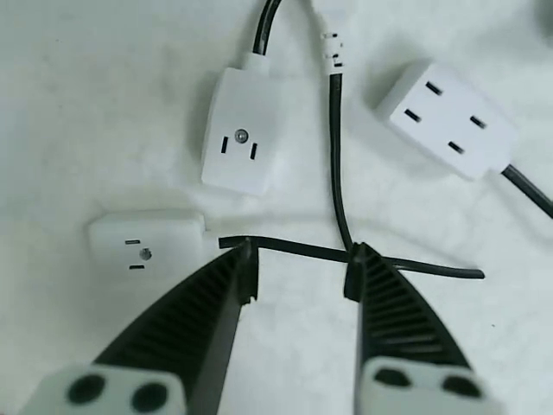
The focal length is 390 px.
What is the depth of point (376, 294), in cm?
10.6
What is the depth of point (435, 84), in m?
0.149
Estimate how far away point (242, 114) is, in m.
0.156
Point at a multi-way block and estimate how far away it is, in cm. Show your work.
Position in the image: (445, 116)
Endpoints: (398, 80), (507, 165)
Span in pixels = √((507 - 398)² + (165 - 80)²) = 138 px
Actual span ≈ 5.7 cm
Depth = focal length · actual span / span in pixels = 390 · 5.7 / 138 = 16.1 cm
